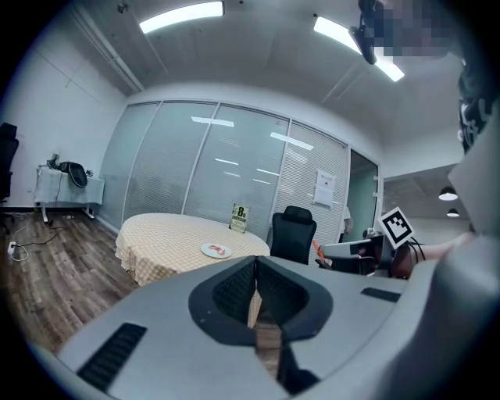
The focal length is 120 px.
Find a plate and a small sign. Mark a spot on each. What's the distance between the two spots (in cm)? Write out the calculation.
Plate: pixel (216, 249), depth ≈ 55.7 cm
Small sign: pixel (238, 219), depth ≈ 107.6 cm
Difference across the image ≈ 8.5 cm
Depth difference = 107.6 − 55.7 = 51.9 cm
Straight-line distance = √(difference across the image² + depth difference²) = √(8.5² + 51.9²) = 52.6 cm
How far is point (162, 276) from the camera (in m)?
0.30
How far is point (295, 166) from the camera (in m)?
1.50
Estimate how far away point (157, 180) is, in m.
1.35
